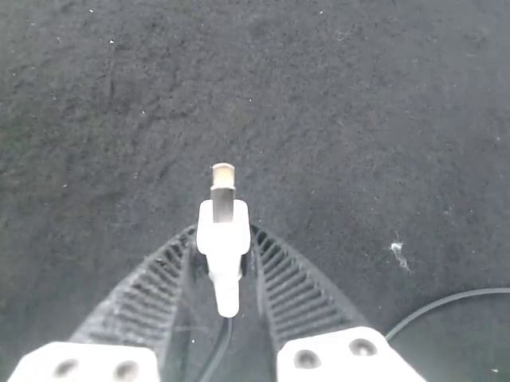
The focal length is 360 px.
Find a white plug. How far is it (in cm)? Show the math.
Location: (224, 239)
Edges: (197, 236), (250, 243)
Size in the image = √((250 - 197)² + (243 - 236)²) = 53 px
Real size ≈ 1.7 cm
Depth = focal length · real size / size in the image = 360 · 1.7 / 53 = 11.5 cm
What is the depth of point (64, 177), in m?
0.18
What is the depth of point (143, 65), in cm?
19.9
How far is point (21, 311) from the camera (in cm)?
17.0
